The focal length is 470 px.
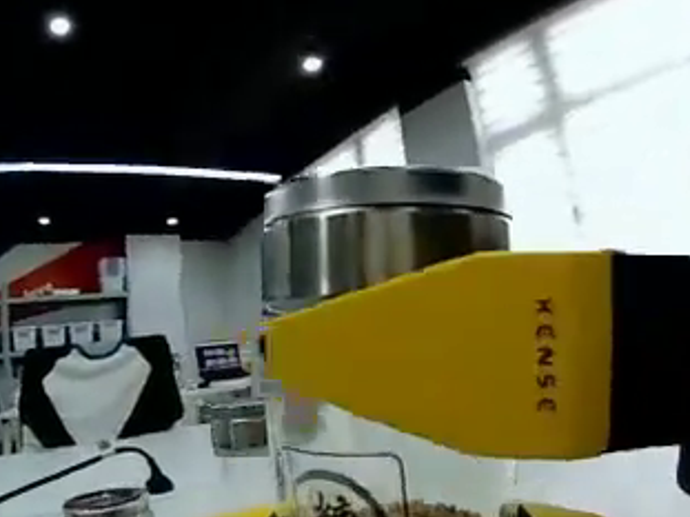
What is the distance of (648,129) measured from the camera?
199.5cm

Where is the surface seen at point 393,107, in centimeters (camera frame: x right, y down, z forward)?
(36.2, -120.0, 354.6)

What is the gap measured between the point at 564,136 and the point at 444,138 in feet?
2.96

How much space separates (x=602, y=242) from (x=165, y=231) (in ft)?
15.84

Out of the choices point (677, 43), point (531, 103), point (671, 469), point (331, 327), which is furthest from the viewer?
point (531, 103)

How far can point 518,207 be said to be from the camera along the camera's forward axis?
266.5cm

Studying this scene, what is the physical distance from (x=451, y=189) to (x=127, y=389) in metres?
1.23

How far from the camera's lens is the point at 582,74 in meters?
2.30

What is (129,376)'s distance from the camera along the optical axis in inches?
43.96

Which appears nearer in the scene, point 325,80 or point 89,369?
point 89,369

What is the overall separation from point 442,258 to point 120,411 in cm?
121.1

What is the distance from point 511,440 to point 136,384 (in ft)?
4.05

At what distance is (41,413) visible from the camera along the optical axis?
0.98m

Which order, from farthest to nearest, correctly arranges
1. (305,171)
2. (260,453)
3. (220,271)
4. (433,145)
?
(220,271), (305,171), (433,145), (260,453)

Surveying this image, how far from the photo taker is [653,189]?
1.98 m

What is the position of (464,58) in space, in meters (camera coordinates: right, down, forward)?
(0.797, -1.420, 2.984)

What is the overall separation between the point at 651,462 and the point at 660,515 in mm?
114

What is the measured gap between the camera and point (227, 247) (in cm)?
580.1

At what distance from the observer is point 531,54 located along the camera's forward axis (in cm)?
257.1

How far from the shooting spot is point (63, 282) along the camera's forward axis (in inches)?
180.32

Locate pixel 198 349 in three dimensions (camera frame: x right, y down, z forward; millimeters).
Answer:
(-1097, 648, 3289)

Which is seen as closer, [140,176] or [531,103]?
[531,103]

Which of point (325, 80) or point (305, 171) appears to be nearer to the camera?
point (325, 80)
